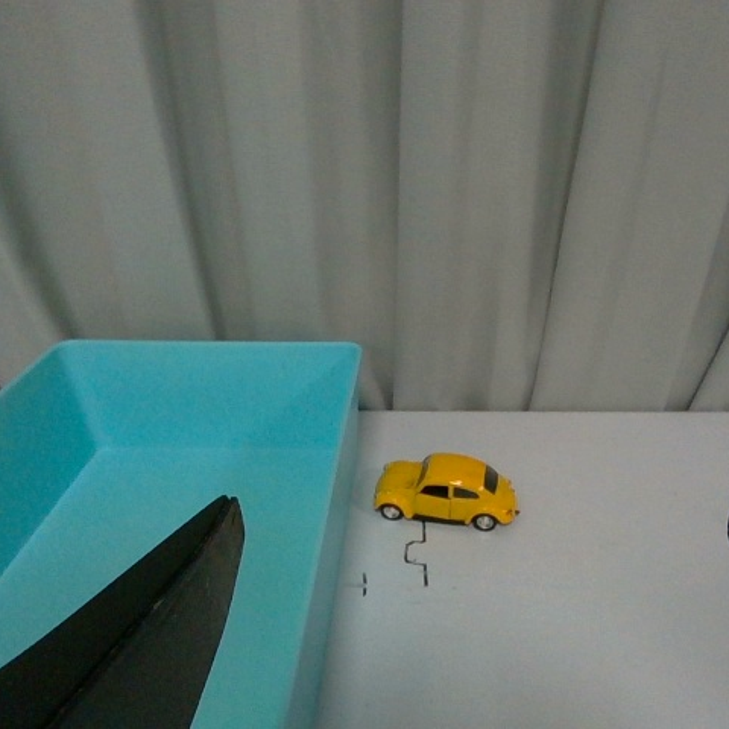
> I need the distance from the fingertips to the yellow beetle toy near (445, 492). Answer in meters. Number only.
0.337
